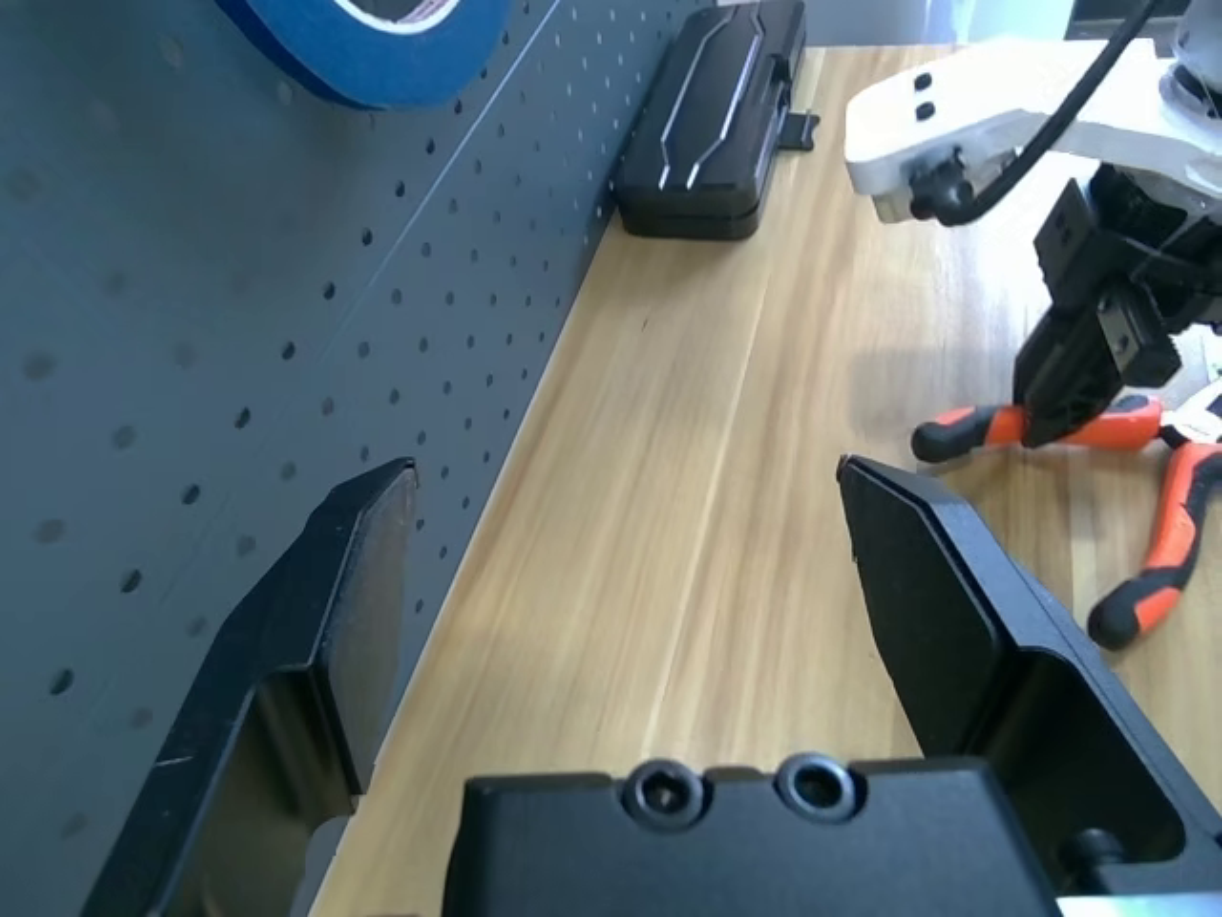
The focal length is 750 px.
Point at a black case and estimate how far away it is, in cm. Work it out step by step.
Pixel: (715, 123)
Edges: (651, 91), (788, 146)
Apparent size = √((788 − 651)² + (146 − 91)²) = 148 px
Actual size ≈ 9.3 cm
Distance from the camera = focal length × actual size / apparent size = 750 × 9.3 / 148 = 47.1 cm
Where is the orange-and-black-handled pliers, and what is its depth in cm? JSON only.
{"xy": [1135, 421], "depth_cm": 30.3}
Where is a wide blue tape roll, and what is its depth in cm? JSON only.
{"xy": [354, 58], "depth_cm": 17.9}
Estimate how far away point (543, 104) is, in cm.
34.1
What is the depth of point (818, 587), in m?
0.298
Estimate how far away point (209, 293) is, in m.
0.182
